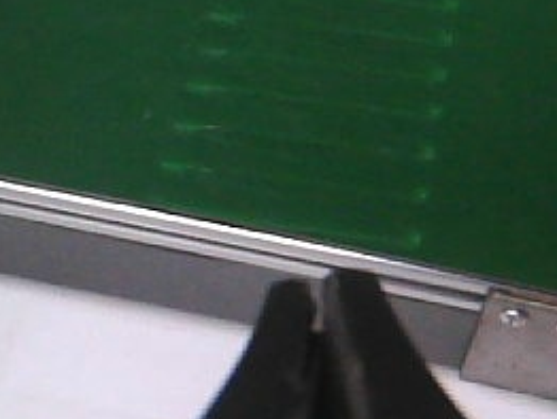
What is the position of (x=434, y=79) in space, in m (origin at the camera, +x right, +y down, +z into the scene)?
(0.049, -0.041, 0.327)

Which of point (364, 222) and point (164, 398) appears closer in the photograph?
point (364, 222)

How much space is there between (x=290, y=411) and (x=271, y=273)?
0.760ft

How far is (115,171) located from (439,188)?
0.096 metres

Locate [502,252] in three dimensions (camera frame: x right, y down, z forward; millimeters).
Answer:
(64, 12, 300)

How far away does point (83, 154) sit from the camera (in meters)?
0.315

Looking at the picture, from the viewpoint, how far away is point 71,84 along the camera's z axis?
326mm

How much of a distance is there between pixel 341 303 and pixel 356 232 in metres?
0.199

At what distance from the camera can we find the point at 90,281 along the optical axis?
36.1 cm

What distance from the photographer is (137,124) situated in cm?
31.9

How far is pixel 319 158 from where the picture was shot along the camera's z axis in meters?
0.314

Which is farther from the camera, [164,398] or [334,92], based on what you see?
[164,398]

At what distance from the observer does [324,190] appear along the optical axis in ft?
1.015

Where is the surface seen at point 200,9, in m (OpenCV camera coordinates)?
(-0.026, -0.065, 0.339)

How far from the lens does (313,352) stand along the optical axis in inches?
3.79

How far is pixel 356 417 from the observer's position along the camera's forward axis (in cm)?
8.7

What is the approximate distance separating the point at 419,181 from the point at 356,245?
29 mm

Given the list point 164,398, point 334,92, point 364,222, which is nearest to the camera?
point 364,222

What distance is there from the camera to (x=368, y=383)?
9.0 cm

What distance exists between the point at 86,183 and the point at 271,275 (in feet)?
0.201

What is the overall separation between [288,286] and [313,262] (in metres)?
0.196

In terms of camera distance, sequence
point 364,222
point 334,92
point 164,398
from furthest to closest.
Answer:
point 164,398 > point 334,92 > point 364,222
